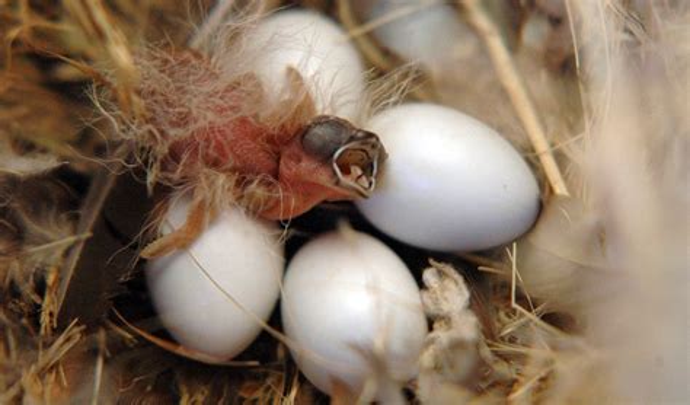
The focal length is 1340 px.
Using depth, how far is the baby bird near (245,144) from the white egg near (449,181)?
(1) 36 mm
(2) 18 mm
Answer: 2
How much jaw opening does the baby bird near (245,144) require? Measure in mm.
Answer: 16 mm
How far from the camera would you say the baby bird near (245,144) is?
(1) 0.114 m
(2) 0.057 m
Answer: 1
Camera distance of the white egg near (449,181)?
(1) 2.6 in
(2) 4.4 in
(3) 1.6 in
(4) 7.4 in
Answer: 2
